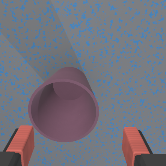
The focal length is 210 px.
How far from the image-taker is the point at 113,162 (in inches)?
13.39

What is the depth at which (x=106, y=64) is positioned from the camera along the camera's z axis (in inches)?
11.14

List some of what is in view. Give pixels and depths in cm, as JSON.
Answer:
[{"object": "cup", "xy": [64, 106], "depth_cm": 28.2}]

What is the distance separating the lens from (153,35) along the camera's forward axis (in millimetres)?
268

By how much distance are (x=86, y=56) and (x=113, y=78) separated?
0.164 ft

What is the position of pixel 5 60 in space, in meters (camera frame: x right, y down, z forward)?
(-0.107, -0.031, 0.283)

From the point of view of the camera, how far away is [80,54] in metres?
0.279

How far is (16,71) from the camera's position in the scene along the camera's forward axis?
0.947 feet

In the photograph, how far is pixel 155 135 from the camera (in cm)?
32.1

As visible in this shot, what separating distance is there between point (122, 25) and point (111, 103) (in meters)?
0.113

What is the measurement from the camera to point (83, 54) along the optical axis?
0.913ft

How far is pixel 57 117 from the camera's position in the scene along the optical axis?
259 mm

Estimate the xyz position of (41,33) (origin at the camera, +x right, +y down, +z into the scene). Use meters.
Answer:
(-0.055, -0.066, 0.269)
